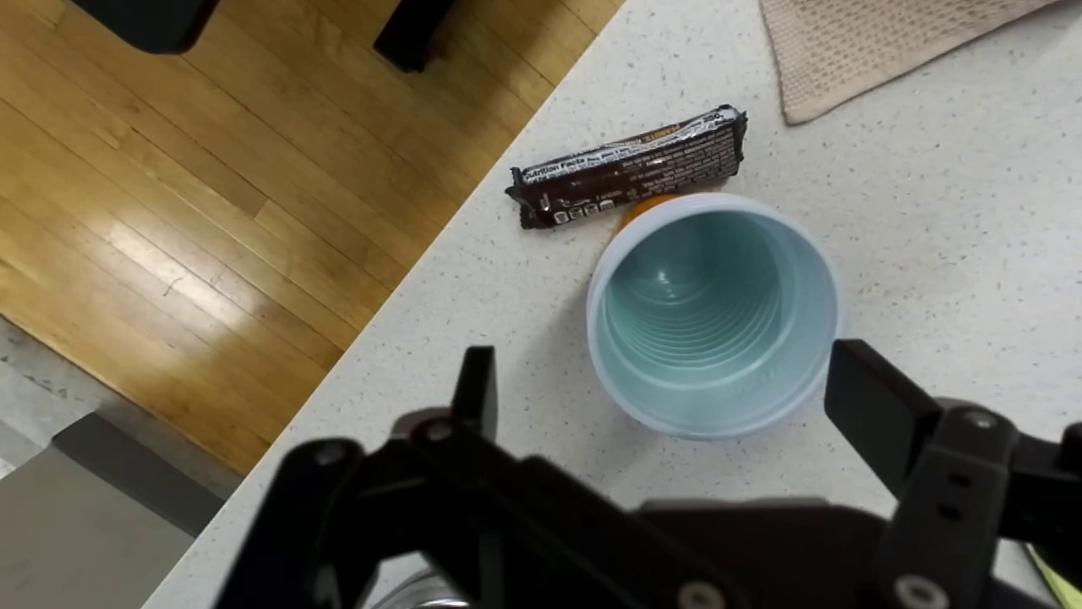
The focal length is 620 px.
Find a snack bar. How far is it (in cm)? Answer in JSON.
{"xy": [630, 168], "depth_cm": 31.9}
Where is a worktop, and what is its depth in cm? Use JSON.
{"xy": [947, 202], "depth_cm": 34.5}
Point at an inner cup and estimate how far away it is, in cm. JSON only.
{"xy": [710, 317], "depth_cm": 32.4}
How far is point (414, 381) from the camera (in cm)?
38.7
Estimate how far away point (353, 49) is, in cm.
107.9
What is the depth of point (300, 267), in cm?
121.0
